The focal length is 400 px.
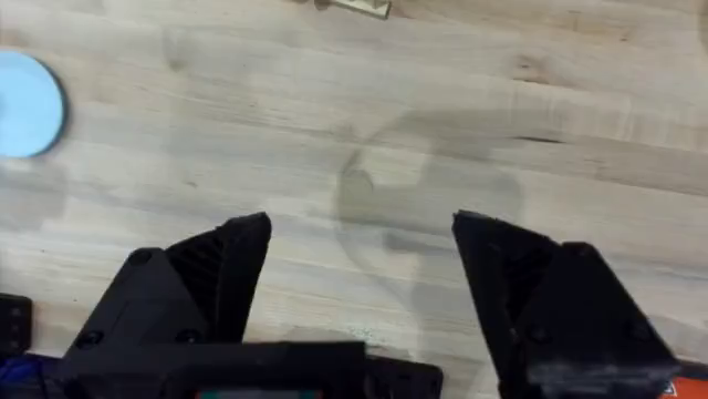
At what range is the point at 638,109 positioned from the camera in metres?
0.430

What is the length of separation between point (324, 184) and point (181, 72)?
0.198 m

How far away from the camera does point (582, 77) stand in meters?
0.428

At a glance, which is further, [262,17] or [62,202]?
[62,202]

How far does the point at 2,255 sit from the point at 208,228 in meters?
0.251

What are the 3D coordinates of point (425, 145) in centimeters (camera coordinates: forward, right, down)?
(44.3, 7.3, -5.3)

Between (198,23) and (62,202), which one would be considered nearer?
(198,23)

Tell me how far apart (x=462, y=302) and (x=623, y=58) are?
0.313 m

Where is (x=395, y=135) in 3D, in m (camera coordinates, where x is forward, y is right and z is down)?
(0.443, 0.040, -0.063)

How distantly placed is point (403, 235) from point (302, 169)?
135mm

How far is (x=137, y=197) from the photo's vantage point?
463 millimetres

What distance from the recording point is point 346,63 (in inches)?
17.12

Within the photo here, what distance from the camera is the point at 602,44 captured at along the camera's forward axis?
1.388ft

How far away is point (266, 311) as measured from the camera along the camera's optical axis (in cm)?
47.5

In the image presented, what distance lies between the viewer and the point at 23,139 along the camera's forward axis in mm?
452

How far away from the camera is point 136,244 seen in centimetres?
47.0

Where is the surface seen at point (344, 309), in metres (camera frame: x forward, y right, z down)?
(0.471, -0.017, 0.135)

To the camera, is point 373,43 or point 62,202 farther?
point 62,202

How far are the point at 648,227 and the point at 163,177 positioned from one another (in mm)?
545

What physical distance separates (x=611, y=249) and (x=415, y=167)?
0.778 ft

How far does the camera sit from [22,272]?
0.480 metres
